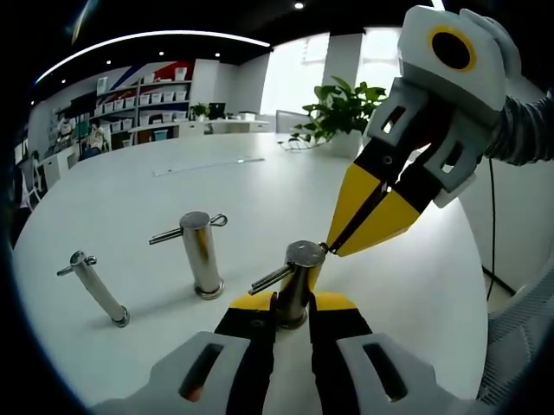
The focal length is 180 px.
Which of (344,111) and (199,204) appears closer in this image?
(199,204)

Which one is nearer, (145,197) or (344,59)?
(145,197)

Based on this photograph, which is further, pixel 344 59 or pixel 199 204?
pixel 344 59

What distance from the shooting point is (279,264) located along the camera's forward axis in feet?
0.544

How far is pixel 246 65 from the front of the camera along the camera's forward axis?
4.032m

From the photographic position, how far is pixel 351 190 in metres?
0.100

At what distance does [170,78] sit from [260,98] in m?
2.747

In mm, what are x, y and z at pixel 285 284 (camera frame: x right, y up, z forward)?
(-2, -39, 94)

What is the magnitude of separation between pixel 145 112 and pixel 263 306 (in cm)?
537.7

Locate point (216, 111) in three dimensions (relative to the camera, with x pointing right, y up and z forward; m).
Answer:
(-1.440, 2.005, 3.054)

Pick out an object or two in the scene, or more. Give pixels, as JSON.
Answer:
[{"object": "cotter pin", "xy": [269, 278]}]

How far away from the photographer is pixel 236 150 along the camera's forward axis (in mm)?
568

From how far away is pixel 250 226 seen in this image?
8.32 inches

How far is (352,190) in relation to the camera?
0.099 metres

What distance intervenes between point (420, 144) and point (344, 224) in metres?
0.082

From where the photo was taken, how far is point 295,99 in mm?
3178

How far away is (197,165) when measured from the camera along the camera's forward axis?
1.266 ft

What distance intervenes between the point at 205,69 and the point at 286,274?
235.44 inches
